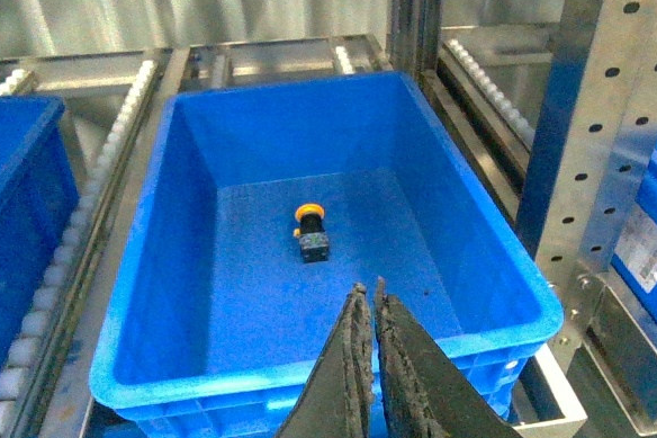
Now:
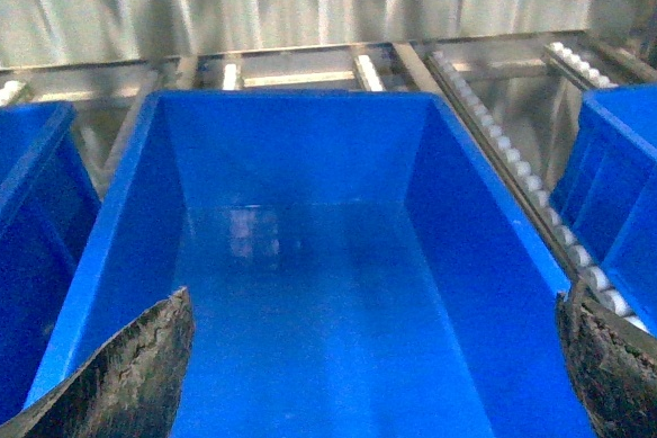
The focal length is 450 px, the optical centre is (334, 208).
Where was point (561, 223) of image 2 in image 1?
hidden
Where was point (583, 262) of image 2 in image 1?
hidden
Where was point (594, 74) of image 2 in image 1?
hidden
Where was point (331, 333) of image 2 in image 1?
hidden
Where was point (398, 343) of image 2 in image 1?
hidden
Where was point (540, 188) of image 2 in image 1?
hidden
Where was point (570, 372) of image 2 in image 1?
on the gripper
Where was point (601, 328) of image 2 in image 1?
on the gripper
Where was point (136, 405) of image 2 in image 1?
on the gripper
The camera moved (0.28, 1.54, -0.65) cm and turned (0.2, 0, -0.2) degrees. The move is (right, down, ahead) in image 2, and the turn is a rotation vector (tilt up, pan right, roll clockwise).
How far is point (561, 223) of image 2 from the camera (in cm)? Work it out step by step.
Same point in image 1: hidden, so can't triangulate
Estimated depth ≈ 61.7 cm
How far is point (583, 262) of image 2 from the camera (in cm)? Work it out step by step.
Same point in image 1: hidden, so can't triangulate
Estimated depth ≈ 55.6 cm
